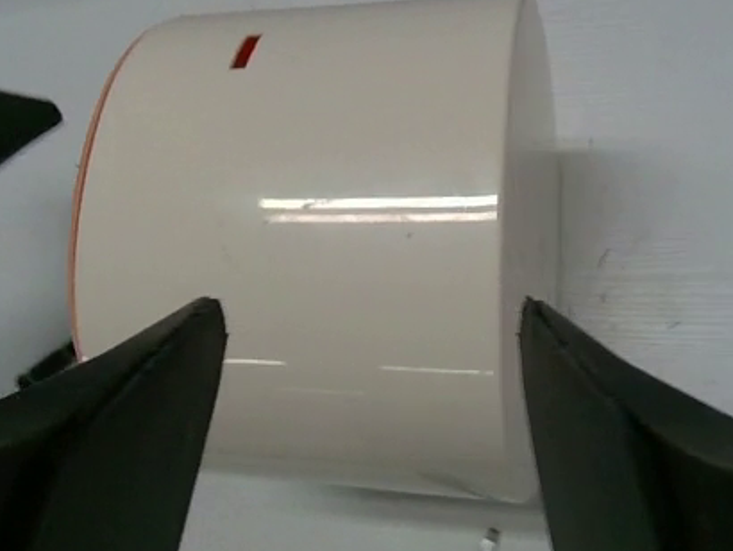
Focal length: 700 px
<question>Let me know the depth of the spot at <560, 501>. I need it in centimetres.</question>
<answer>Looking through the camera, the spot at <560, 501> is about 11.9 centimetres away.</answer>
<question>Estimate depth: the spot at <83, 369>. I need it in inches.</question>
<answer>Relative to the camera, the spot at <83, 369> sits at a depth of 4.2 inches.</answer>
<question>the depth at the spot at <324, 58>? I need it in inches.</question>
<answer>The distance between the lens and the spot at <324, 58> is 10.3 inches.</answer>
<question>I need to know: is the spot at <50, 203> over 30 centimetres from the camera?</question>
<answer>yes</answer>
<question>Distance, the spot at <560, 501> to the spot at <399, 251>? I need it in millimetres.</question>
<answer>The spot at <399, 251> lies at a distance from the spot at <560, 501> of about 122 millimetres.</answer>
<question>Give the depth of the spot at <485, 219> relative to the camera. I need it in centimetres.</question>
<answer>Relative to the camera, the spot at <485, 219> sits at a depth of 22.3 centimetres.</answer>
